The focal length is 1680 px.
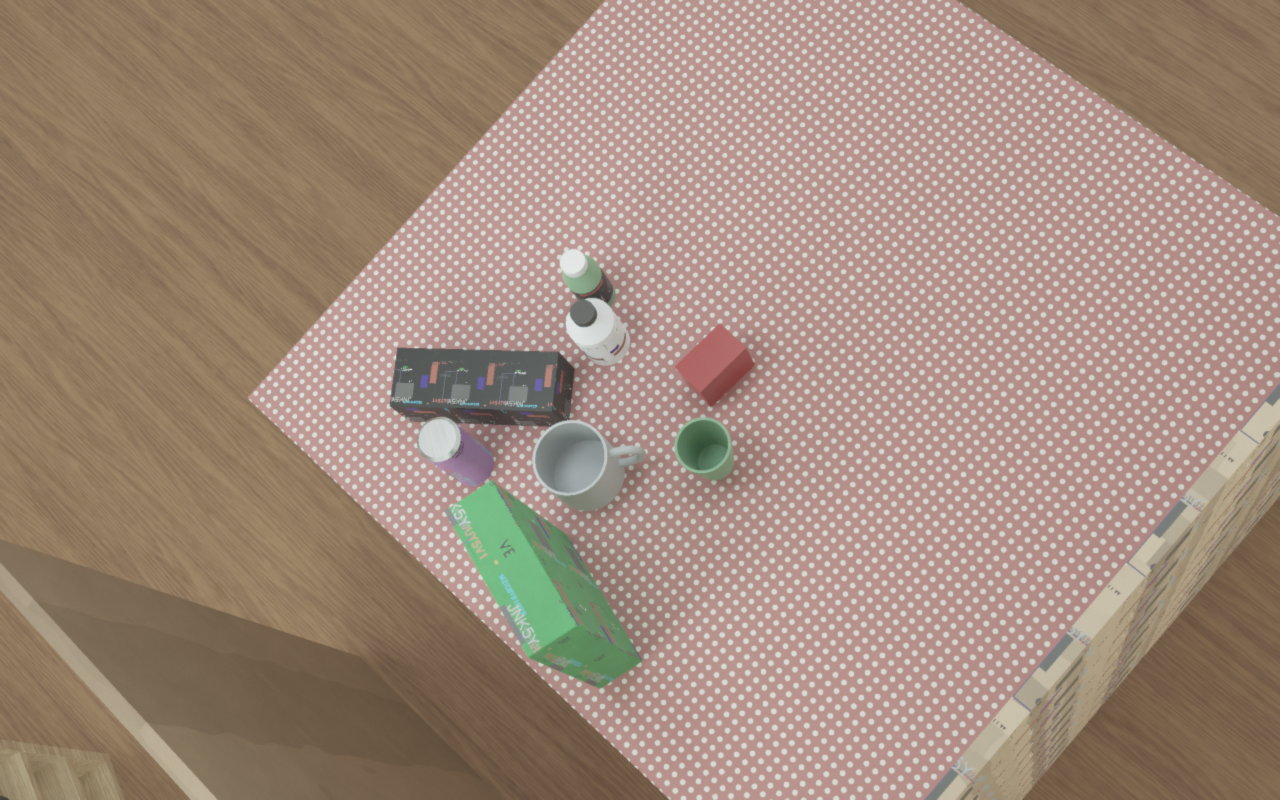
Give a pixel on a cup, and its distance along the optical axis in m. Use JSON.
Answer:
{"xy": [705, 448], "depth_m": 1.975}

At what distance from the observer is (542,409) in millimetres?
1960

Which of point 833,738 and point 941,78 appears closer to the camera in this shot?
point 833,738

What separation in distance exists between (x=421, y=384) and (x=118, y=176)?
5.362 feet

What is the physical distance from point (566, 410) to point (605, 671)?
1.071ft

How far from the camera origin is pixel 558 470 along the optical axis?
6.589ft

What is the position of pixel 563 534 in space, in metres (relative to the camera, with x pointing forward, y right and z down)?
(1.962, -0.089, 0.157)

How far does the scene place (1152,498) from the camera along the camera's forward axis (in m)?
1.849

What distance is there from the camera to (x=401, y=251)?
214.0 cm

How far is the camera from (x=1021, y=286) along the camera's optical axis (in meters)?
1.946

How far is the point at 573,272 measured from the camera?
194.4cm

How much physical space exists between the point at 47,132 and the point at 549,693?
5.222 ft

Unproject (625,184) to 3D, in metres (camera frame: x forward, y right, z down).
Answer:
(2.095, -0.018, -0.269)

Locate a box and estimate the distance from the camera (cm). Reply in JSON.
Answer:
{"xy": [482, 386], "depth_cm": 198.5}

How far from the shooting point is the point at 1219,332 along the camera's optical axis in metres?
1.881

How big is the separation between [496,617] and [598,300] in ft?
1.289

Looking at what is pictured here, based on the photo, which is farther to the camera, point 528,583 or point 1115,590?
point 528,583

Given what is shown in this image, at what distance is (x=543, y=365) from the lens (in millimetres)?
1975

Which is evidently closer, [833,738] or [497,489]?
[497,489]
